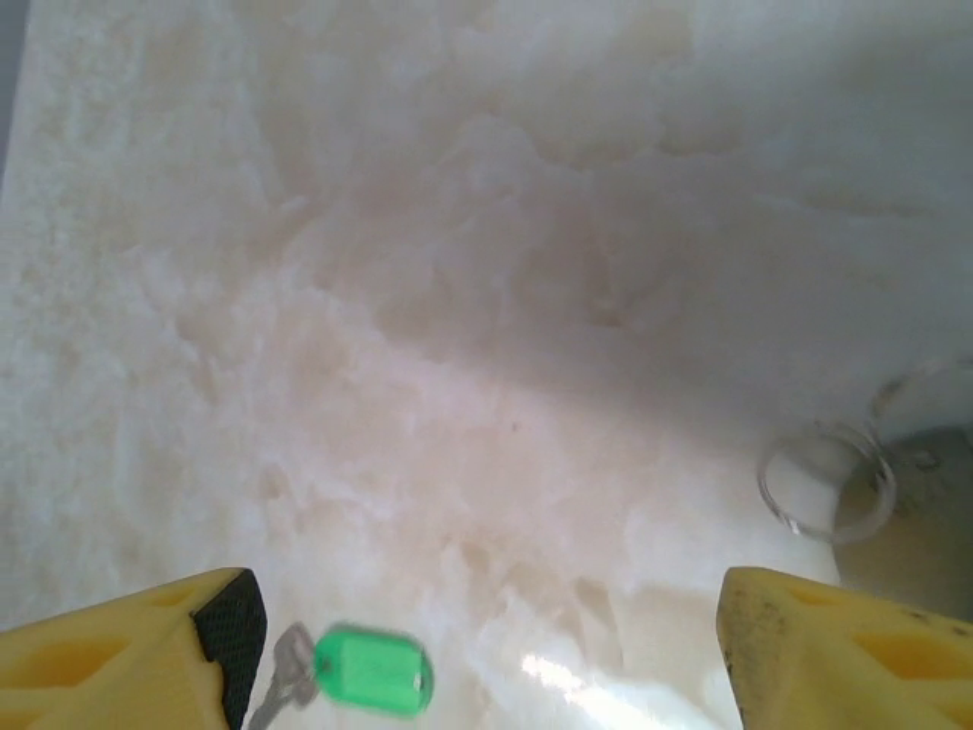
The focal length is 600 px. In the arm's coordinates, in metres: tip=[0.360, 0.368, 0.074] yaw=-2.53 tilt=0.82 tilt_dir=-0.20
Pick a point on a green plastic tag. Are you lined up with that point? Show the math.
Green plastic tag: pixel (370, 669)
Where the gripper would land if lowered vertically: (641, 541)
Gap right in the picture ≈ -0.089 m
Gap up in the picture ≈ -0.048 m
Picture right, in the arm's axes = (cos(yaw), sin(yaw)) = (cos(-2.53), sin(-2.53)) = (-0.819, -0.574)
Picture up, in the arm's axes = (-sin(yaw), cos(yaw)) = (0.574, -0.819)
Move = gap right * picture right + gap up * picture up = -0.089 * (-0.819, -0.574) + (-0.048) * (0.574, -0.819) = (0.045, 0.090) m
Target = tip + move = (0.360, 0.368) + (0.045, 0.090) = (0.405, 0.458) m
Distance to move = sqrt(0.045^2 + 0.090^2) = 0.101 m
Lined up (within 0.02 m)? 0.101 >= 0.02, so no
